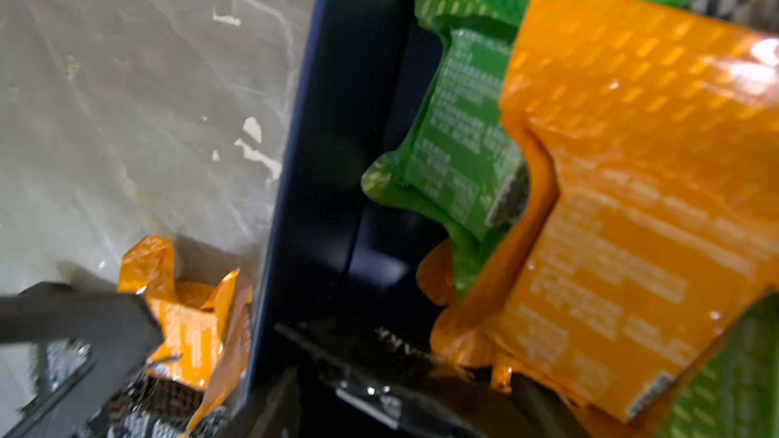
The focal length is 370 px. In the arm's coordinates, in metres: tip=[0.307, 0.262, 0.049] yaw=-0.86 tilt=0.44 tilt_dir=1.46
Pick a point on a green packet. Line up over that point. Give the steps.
Green packet: pixel (454, 175)
Going straight down, the gripper lands at: (430, 312)
Offset right in the image ≈ 0.011 m
Offset up in the image ≈ 0.050 m
Image right, in the arm's axes = (cos(yaw), sin(yaw)) = (cos(-0.86), sin(-0.86)) = (0.652, -0.758)
Image up, in the arm's axes = (-sin(yaw), cos(yaw)) = (0.758, 0.652)
Move = offset right × image right + offset up × image up = 0.011 × (0.652, -0.758) + 0.050 × (0.758, 0.652) = (0.045, 0.024) m
New position = tip + move = (0.307, 0.262) + (0.045, 0.024) = (0.352, 0.286) m
Length of the move = √(0.045² + 0.024²) = 0.051 m
Lined up before moving (within 0.02 m)? 0.051 ≥ 0.02, so no
